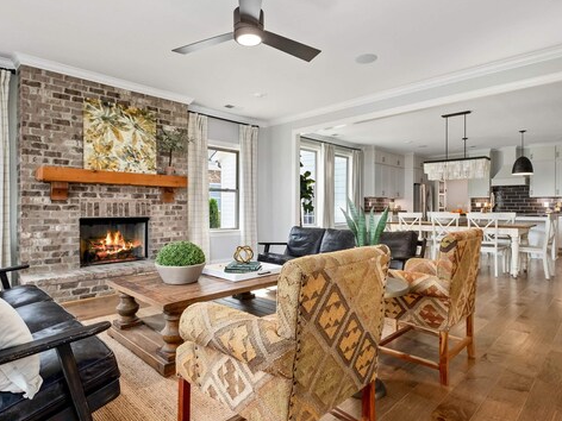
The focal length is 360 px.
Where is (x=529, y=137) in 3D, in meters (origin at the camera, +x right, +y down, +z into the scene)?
(5.50, -1.61, 8.04)

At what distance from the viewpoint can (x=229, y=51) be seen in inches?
151

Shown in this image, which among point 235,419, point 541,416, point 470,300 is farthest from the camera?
point 470,300

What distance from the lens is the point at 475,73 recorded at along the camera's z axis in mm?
4275

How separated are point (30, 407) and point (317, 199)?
7.08 m

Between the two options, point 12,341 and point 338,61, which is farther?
point 338,61

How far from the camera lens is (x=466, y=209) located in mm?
9964

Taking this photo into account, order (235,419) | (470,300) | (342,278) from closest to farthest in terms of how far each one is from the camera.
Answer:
(342,278)
(235,419)
(470,300)

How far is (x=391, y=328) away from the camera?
10.3 feet

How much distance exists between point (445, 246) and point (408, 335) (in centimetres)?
119

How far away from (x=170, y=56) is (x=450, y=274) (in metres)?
3.56

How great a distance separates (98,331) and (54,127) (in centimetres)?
370

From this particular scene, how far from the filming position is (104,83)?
457cm

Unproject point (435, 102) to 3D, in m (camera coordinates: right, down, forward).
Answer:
(1.96, -1.36, 4.62)

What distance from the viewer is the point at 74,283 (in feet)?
13.1

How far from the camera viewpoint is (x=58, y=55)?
3.93 metres

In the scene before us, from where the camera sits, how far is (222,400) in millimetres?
1321

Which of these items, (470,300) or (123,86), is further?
(123,86)

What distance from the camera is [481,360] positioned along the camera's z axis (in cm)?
247

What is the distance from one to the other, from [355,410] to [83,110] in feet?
14.5

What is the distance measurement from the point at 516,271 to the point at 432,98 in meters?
2.92

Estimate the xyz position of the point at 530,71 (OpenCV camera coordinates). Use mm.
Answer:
(2691, -1488, 3947)

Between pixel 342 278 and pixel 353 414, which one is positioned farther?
pixel 353 414
